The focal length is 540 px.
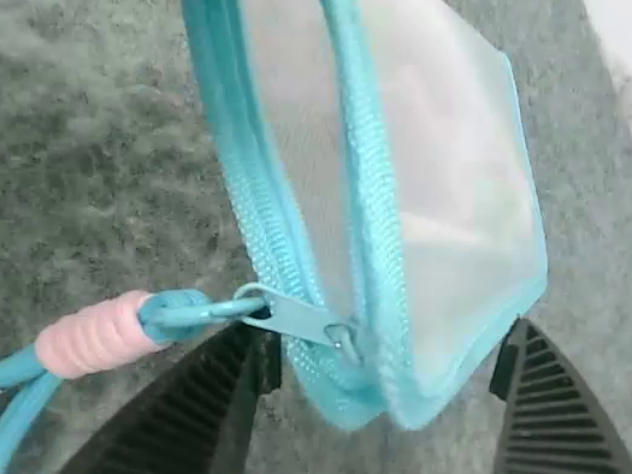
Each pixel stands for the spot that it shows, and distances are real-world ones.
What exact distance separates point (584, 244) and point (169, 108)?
10.27 inches

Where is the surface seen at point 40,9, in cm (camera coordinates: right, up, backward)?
(-9.5, 7.9, -19.0)

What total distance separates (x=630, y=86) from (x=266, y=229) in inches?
15.76

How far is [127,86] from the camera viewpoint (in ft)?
0.655

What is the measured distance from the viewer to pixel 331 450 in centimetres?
20.7

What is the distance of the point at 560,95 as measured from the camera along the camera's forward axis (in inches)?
14.10

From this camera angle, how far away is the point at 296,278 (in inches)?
4.63

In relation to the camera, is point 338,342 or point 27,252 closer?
point 338,342

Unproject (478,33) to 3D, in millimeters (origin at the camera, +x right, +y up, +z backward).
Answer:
(96, 121, -321)

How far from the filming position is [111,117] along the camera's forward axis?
194 millimetres

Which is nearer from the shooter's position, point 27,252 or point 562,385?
point 562,385

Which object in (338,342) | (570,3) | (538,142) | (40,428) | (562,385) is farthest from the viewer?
(570,3)

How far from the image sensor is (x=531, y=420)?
0.091 meters

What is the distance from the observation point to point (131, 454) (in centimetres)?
8.4

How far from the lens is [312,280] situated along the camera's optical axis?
11.8cm

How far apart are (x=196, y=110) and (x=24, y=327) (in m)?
0.098

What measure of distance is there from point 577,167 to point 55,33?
30.5cm

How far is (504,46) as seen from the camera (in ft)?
1.101

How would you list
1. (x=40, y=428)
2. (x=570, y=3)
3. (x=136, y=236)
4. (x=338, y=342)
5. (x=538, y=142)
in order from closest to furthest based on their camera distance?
(x=338, y=342) → (x=40, y=428) → (x=136, y=236) → (x=538, y=142) → (x=570, y=3)

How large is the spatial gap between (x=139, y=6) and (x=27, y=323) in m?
0.123

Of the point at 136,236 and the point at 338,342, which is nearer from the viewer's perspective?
the point at 338,342

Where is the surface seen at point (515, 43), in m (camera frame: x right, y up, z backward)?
(0.127, 0.123, -0.343)
